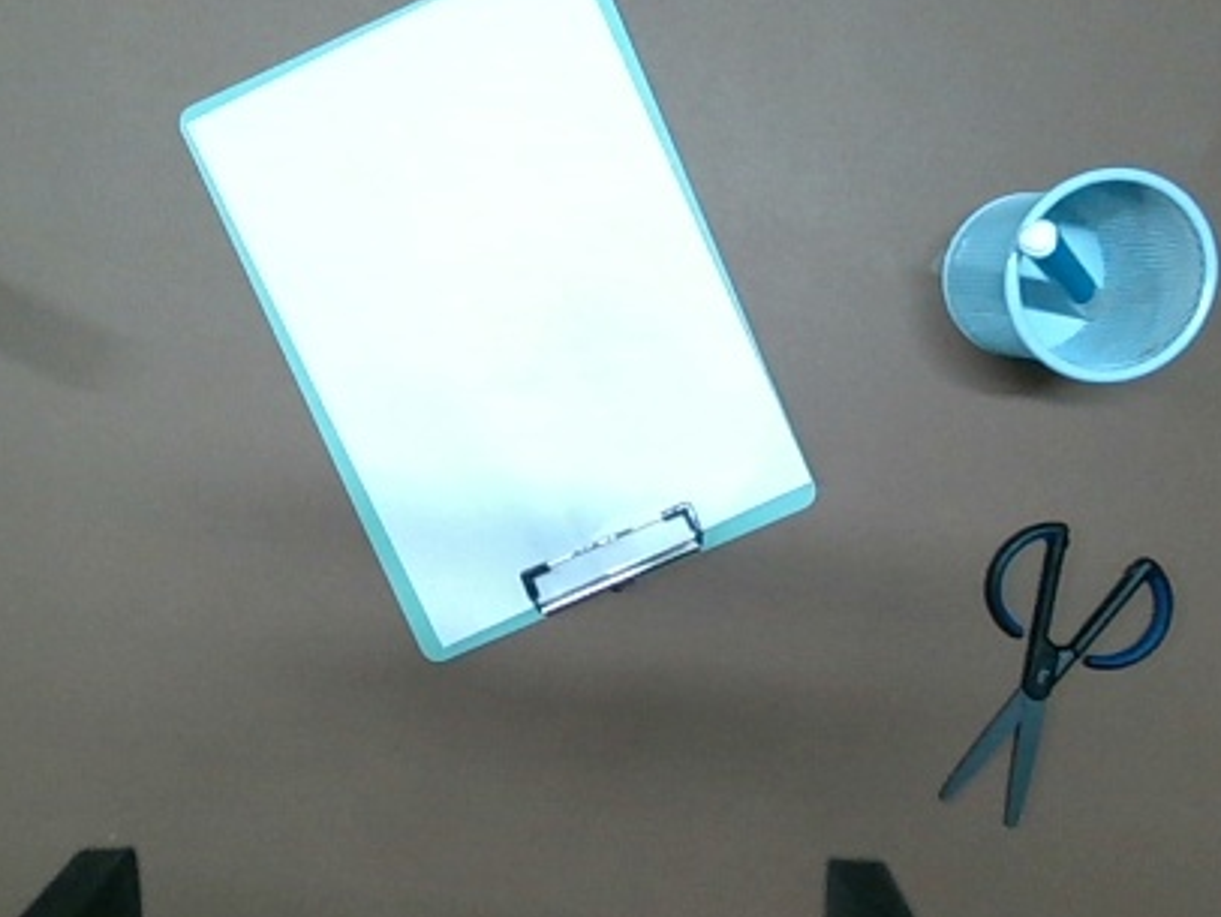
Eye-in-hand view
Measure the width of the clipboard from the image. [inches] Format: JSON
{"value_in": 8.7}
